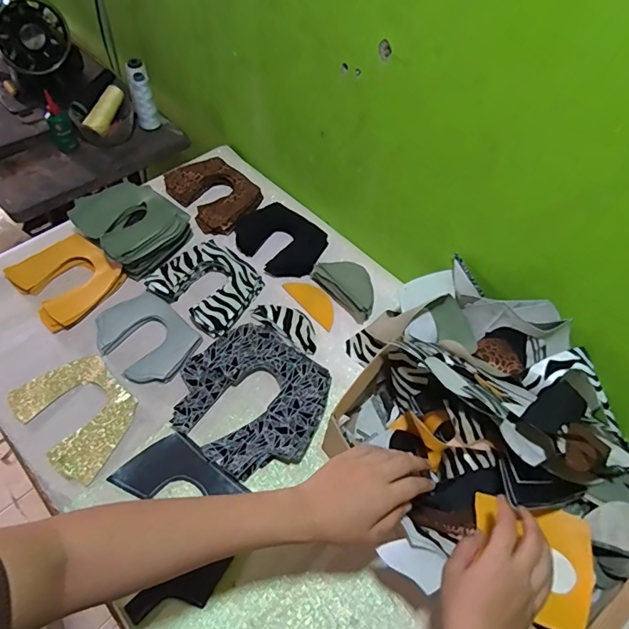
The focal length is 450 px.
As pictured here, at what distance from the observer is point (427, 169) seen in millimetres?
614

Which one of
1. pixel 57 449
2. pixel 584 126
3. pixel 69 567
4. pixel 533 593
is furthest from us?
pixel 57 449

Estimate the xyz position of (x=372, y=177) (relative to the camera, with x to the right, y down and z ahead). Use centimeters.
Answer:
(9.0, -21.4, 68.9)

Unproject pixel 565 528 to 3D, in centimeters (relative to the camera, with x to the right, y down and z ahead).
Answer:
(27.6, 23.5, 49.7)

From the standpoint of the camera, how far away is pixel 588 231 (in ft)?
1.622

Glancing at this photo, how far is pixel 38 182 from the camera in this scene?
88.6 cm

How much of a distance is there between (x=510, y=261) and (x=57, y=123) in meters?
0.862

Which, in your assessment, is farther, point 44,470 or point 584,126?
point 44,470

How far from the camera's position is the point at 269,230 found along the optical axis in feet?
2.667

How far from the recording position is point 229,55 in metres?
0.773

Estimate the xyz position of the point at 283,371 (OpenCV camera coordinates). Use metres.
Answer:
(-0.043, 0.080, 0.634)

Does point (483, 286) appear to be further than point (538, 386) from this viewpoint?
Yes

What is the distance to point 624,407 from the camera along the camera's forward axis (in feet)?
1.926

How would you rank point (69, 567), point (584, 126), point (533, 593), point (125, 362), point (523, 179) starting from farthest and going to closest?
1. point (125, 362)
2. point (523, 179)
3. point (584, 126)
4. point (533, 593)
5. point (69, 567)

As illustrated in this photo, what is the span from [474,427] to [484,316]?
160 mm

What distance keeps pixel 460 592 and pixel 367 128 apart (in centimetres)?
57.1

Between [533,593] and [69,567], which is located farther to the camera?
[533,593]

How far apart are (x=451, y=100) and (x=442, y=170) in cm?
9.4

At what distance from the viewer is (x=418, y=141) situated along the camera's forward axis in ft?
1.961

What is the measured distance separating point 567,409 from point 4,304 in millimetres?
811

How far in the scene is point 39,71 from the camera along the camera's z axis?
0.876 meters

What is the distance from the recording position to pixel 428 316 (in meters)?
0.652

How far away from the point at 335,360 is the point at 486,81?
1.352 ft
